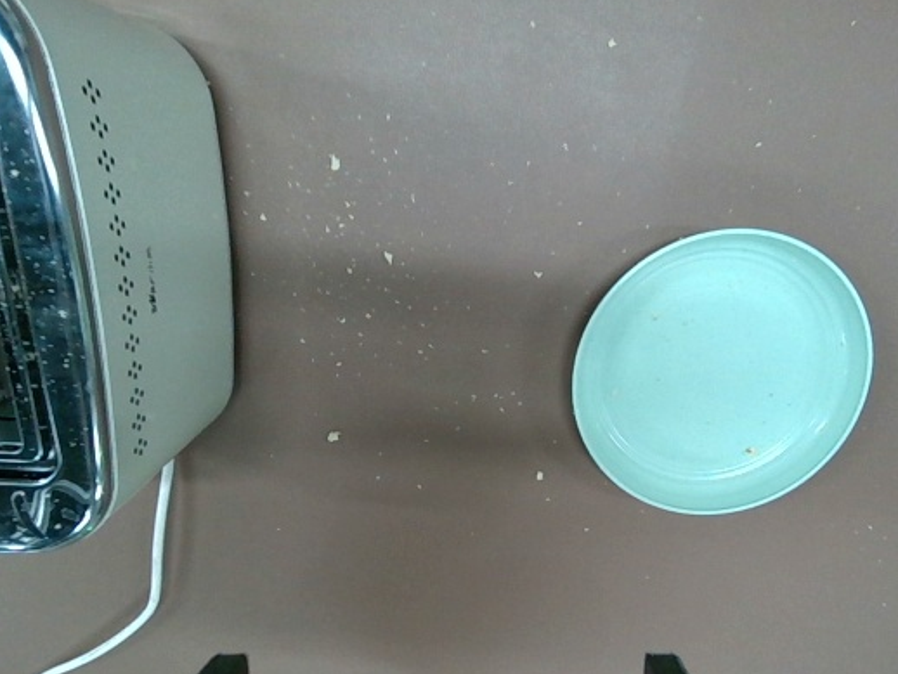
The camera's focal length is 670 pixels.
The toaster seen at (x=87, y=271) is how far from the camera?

0.270 metres

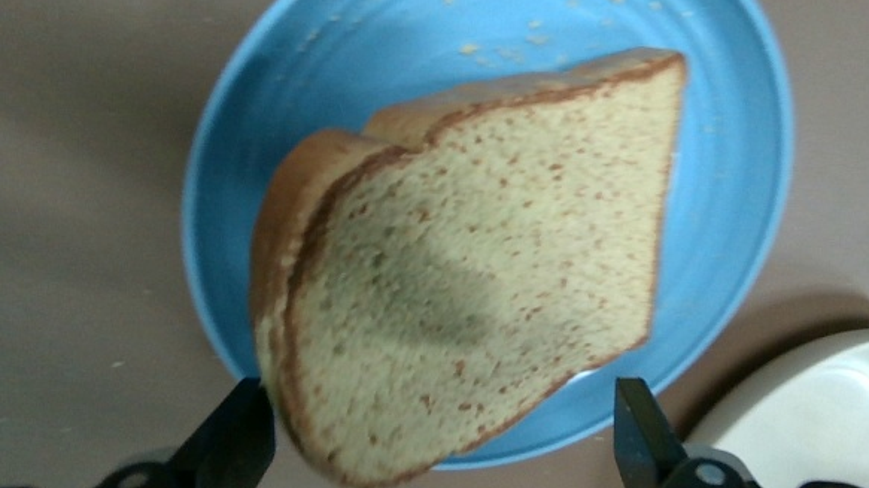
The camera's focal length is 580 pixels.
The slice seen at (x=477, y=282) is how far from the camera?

0.154 metres

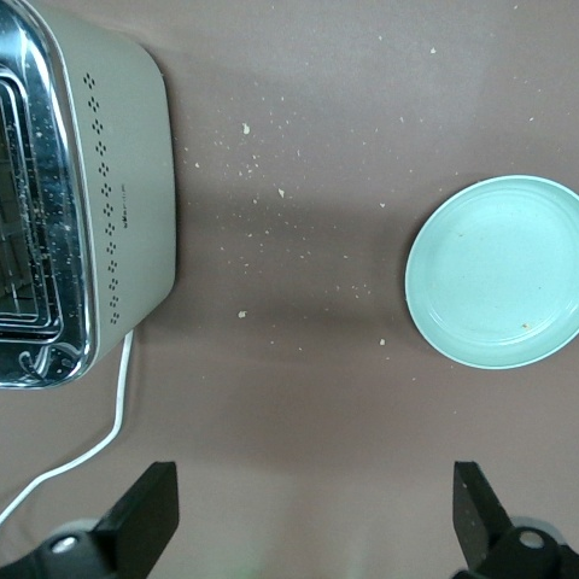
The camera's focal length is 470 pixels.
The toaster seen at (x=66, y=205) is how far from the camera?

0.274 metres

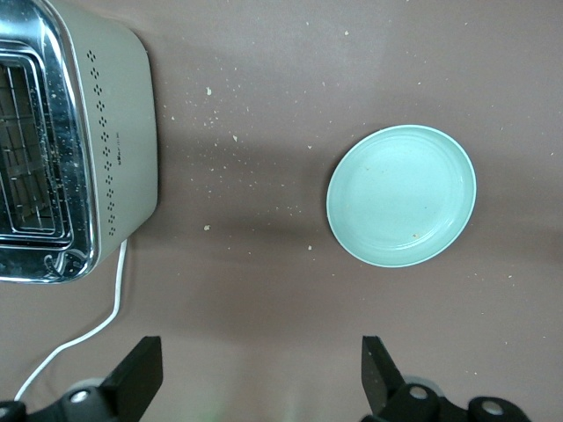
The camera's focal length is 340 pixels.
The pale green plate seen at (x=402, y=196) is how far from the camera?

0.473 metres

